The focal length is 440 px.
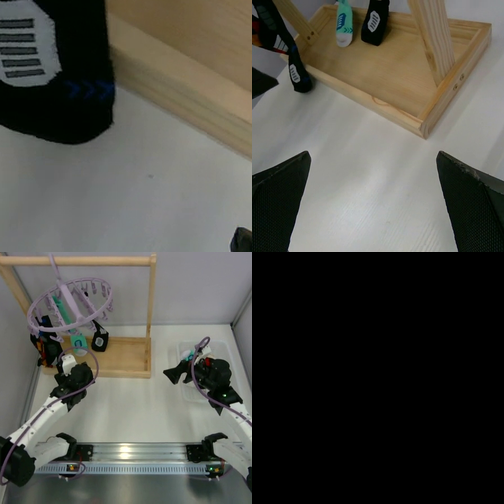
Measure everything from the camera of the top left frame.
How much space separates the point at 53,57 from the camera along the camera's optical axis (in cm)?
24.1

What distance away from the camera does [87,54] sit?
24.1cm

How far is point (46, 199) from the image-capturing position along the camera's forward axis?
0.892 feet

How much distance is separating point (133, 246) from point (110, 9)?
0.511 ft

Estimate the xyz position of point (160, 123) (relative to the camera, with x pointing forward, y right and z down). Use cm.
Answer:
(29.1, 2.2, -0.1)

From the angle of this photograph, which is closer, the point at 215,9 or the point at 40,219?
the point at 40,219

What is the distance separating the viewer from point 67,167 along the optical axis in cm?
27.8

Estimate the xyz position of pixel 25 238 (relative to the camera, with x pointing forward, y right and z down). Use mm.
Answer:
(265, -63, 70)

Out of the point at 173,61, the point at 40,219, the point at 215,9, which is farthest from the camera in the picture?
the point at 215,9

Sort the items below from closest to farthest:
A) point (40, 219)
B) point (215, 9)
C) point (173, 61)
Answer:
1. point (173, 61)
2. point (40, 219)
3. point (215, 9)

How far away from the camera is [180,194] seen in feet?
0.92

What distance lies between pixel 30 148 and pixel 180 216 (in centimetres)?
10.5

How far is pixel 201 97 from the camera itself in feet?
0.81

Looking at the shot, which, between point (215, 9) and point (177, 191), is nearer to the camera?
point (177, 191)

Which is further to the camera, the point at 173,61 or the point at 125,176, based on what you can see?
the point at 125,176

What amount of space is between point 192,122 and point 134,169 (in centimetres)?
4.7

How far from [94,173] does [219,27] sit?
128 mm

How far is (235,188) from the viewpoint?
11.23 inches

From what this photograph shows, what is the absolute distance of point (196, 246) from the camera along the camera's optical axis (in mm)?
273

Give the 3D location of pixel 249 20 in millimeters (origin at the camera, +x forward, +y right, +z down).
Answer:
(309, 81, -69)

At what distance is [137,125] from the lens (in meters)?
0.29

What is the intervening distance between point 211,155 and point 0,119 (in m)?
0.14
